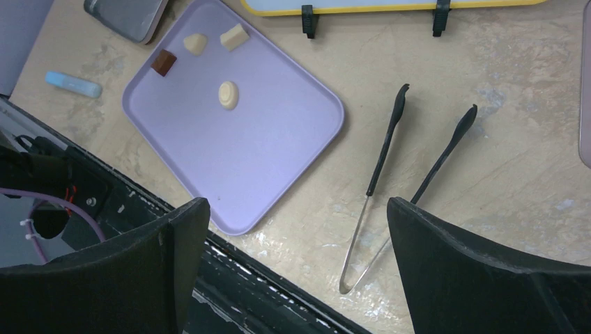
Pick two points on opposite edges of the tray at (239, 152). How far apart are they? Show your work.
True span ~ 22.2 cm
Edge pixels: (172, 171), (280, 50)
Apparent span = sqrt((280 - 172)**2 + (171 - 50)**2) = 162 px
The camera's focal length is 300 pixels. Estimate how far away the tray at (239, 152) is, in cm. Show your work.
Distance = focal length * true span / apparent span = 300 * 22.2 / 162 = 41.1 cm
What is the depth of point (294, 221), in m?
0.37
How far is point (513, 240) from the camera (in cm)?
29.5
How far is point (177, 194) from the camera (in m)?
0.43
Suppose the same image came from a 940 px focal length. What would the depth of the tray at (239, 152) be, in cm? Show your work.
Distance = focal length * true span / apparent span = 940 * 22.2 / 162 = 128.8 cm
